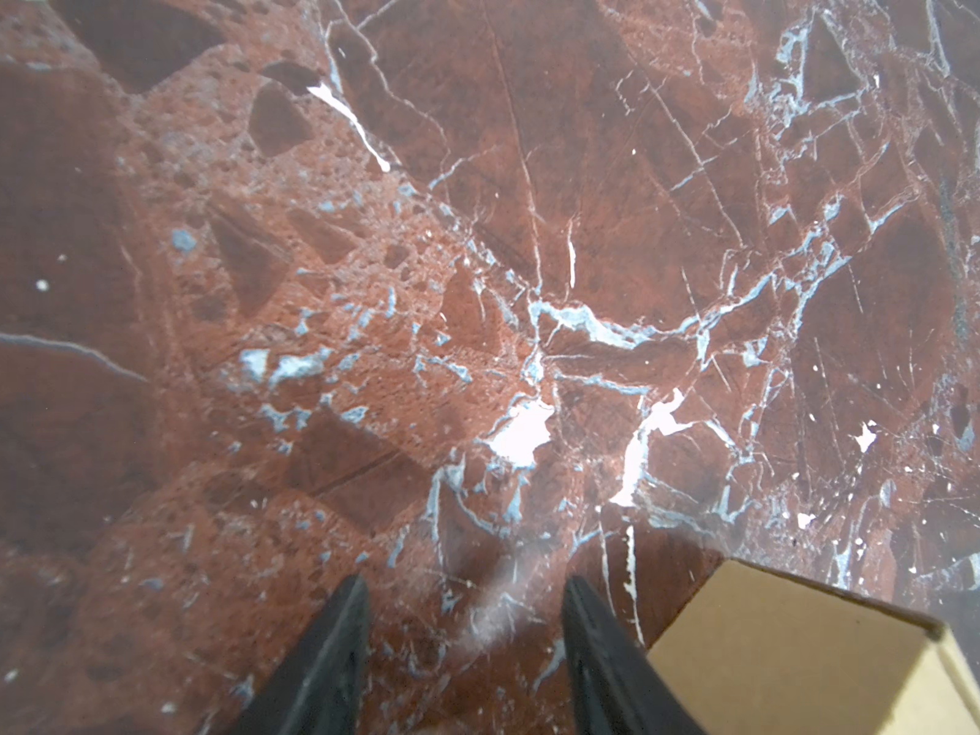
Q: Is the cardboard box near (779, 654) leftwards compared to the claw? True or false?
A: false
